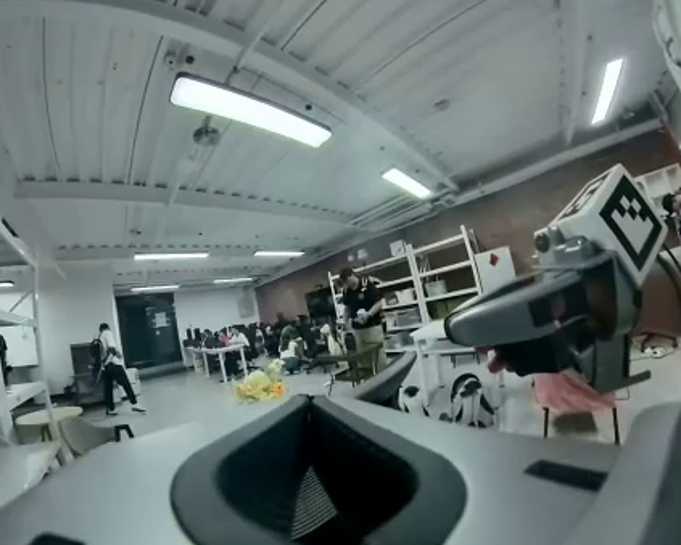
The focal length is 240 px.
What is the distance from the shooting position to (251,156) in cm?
235.0

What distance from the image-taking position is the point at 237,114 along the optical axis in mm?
1331

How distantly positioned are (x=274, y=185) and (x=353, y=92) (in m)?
1.636

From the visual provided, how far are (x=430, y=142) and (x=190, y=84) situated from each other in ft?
9.119

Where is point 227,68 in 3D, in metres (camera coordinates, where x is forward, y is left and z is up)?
(1.258, 0.714, 1.411)

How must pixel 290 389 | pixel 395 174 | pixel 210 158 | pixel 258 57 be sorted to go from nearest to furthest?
pixel 258 57, pixel 210 158, pixel 395 174, pixel 290 389

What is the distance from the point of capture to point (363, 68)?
1.609 m

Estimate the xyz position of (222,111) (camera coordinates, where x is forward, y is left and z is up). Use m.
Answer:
(1.264, 0.711, 1.034)

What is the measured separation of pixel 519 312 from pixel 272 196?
11.780 feet

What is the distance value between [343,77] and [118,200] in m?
2.511

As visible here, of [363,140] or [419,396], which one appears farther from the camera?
[363,140]

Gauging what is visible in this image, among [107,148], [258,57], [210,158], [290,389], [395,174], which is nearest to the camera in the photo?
[258,57]

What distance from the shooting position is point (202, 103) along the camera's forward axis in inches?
44.89

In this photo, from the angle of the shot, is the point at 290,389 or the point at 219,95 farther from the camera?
the point at 290,389

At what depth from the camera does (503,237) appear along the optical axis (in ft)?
13.073

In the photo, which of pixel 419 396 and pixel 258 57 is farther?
pixel 419 396

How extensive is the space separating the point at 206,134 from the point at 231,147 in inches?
30.72

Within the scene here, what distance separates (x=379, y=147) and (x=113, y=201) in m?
3.090

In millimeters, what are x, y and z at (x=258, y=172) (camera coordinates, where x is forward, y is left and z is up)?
(2686, 958, 1211)

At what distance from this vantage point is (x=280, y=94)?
1.650 meters

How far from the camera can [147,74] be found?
41.07 inches

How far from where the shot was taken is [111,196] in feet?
6.002

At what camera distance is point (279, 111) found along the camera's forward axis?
142.9 cm
